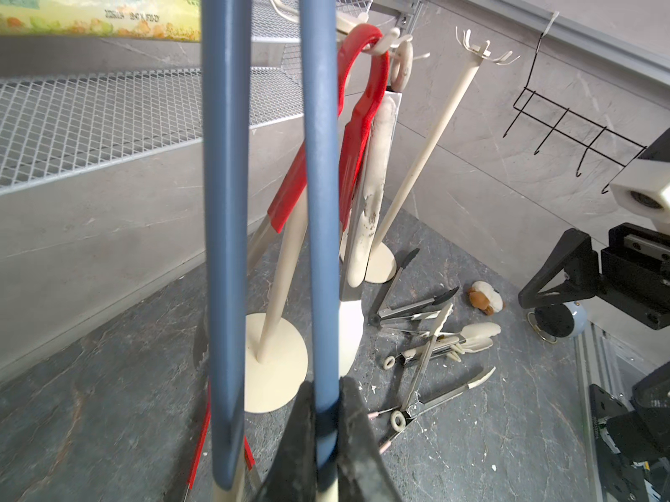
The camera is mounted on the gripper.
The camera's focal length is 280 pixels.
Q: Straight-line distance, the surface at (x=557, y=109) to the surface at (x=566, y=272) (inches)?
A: 20.4
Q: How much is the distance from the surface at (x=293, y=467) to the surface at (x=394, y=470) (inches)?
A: 16.2
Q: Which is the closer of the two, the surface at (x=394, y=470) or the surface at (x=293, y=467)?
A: surface at (x=293, y=467)
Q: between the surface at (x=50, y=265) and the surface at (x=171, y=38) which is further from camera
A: surface at (x=50, y=265)
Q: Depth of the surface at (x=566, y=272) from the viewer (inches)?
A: 10.4
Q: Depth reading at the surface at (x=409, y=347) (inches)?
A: 20.9
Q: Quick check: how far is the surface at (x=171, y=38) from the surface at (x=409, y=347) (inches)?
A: 20.6
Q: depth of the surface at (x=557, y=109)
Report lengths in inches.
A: 23.5
